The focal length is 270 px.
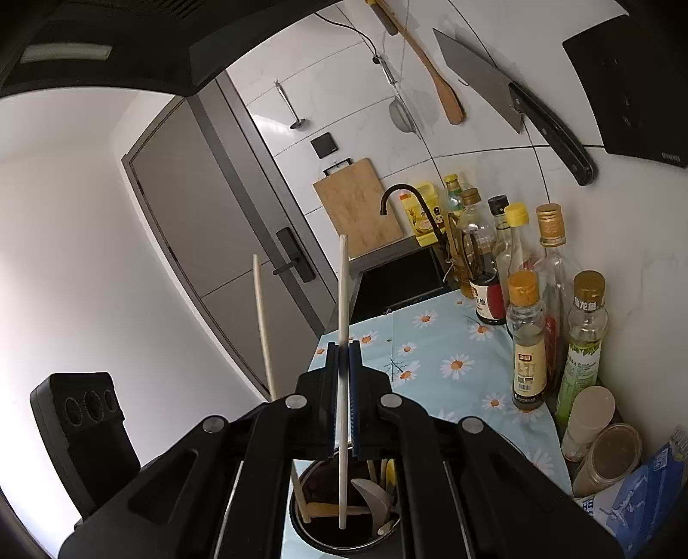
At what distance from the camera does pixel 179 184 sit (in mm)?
1171

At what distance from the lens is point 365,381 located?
0.090 meters

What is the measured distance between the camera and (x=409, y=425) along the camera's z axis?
0.065m

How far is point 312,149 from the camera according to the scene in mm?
996

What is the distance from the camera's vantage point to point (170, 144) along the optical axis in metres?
1.073

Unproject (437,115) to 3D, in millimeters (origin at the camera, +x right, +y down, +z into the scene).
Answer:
(242, -426, 529)

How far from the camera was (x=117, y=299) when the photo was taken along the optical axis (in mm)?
1036

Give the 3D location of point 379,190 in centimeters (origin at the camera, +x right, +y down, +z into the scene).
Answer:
(15.2, -38.3, 101.0)

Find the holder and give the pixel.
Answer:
(344,533)

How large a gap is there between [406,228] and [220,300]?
43.64 inches

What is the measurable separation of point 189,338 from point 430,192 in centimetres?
153.9

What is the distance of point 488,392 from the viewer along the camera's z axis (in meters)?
0.337

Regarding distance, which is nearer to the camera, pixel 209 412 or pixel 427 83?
pixel 427 83

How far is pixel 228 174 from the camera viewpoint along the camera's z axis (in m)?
1.118

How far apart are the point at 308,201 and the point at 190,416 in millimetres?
1346

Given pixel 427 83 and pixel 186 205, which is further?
pixel 186 205

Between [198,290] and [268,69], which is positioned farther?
[198,290]

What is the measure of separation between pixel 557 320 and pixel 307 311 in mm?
1234
